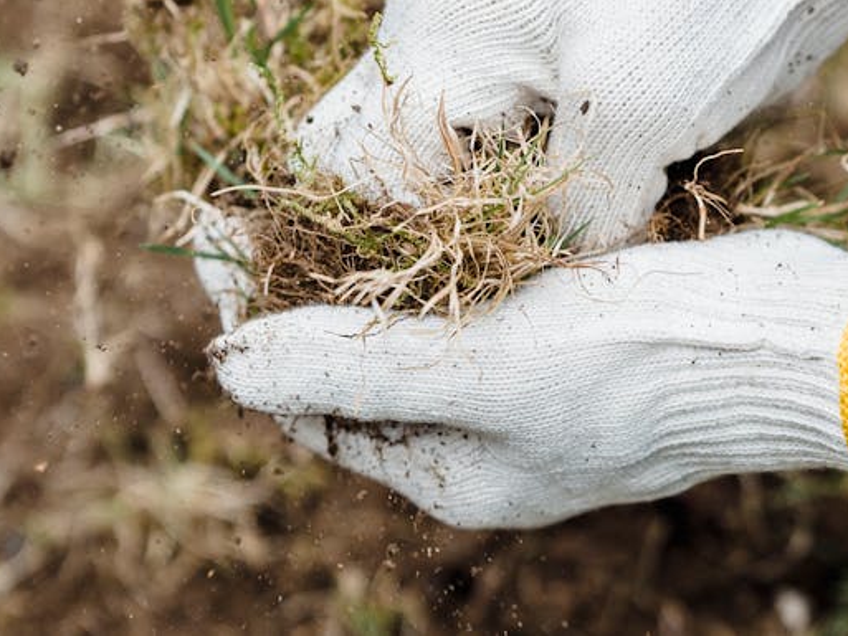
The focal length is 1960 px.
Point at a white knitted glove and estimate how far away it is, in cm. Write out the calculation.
Location: (569, 380)
Opposite edges: (235, 398), (837, 351)
Size in the image = sqrt((837 - 235)^2 + (398 - 351)^2) = 604 px
Physical size ≈ 20.5 cm
Depth = focal length * physical size / size in the image = 1960 * 20.5 / 604 = 66.5 cm
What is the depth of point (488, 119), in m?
0.690
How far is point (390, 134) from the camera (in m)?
0.678
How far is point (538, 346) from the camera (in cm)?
66.1
